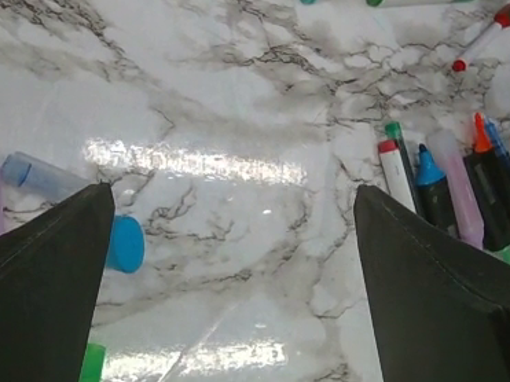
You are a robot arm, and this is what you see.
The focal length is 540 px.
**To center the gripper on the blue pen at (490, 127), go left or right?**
right

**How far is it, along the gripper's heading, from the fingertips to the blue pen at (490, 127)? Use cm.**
19.4 cm

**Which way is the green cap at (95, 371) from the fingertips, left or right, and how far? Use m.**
left by 0.068 m

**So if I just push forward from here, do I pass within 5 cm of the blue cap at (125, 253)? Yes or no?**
no

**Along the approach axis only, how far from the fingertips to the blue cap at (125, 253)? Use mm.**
31 mm

